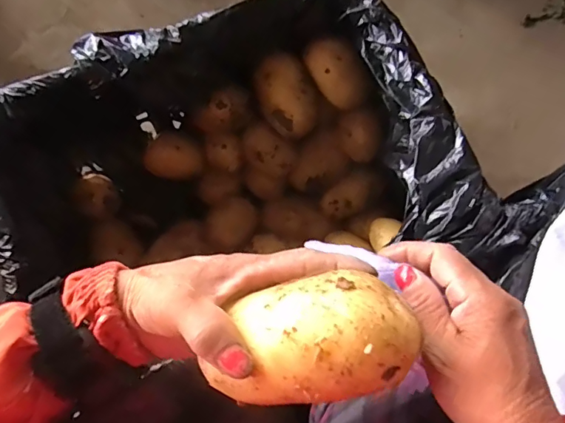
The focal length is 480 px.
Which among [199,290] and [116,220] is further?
[116,220]

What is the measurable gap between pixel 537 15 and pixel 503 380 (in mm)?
963

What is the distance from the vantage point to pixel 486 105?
883mm

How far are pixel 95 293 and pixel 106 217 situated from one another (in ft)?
1.558

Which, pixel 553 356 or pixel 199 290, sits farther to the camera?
pixel 553 356

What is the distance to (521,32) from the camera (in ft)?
3.091

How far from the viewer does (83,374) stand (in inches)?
10.62

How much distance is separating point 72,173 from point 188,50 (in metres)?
0.267

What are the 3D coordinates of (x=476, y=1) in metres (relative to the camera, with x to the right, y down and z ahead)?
(0.390, -0.423, 0.965)

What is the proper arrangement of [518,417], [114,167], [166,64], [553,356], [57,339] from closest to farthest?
[518,417]
[57,339]
[553,356]
[166,64]
[114,167]

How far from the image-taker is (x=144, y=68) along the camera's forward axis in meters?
0.547

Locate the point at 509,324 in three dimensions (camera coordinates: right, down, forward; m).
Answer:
(0.110, 0.055, 0.232)

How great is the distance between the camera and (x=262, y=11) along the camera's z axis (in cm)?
55.1

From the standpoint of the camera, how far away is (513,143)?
0.857 metres

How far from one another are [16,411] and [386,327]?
19.5cm

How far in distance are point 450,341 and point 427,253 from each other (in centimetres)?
5.0

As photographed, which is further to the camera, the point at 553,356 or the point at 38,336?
the point at 553,356

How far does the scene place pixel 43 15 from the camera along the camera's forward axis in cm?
93.8

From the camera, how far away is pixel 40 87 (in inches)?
21.03

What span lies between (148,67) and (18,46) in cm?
53.7

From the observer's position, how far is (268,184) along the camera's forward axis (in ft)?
2.402

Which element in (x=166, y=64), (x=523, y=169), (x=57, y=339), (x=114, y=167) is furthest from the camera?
(x=523, y=169)

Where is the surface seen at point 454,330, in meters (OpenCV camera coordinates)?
(0.086, 0.060, 0.239)
